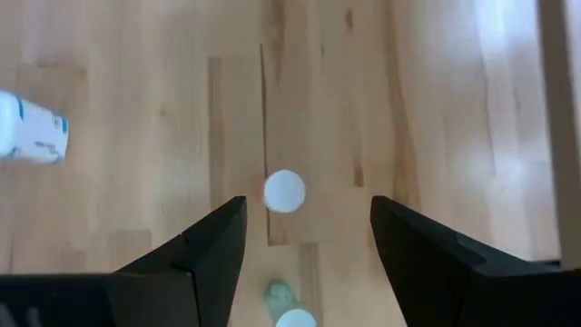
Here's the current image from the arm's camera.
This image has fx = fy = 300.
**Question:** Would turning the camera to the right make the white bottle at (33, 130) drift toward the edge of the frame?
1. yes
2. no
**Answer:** 1.

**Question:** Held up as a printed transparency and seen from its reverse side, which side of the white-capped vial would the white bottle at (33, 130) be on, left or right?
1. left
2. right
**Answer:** 2.

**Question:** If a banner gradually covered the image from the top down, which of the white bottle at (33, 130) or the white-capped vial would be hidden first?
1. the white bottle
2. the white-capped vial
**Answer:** 1.

